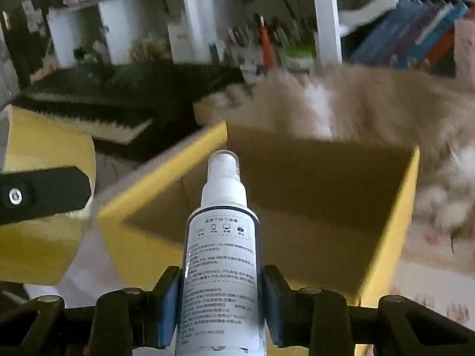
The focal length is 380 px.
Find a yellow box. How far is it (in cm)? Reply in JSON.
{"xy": [334, 206], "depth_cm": 44.1}
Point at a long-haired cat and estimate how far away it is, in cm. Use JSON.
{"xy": [470, 137], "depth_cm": 43.1}
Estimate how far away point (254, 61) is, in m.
0.994
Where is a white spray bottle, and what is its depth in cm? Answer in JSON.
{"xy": [220, 335], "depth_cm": 9.9}
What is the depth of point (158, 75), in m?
1.023
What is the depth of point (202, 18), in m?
1.000
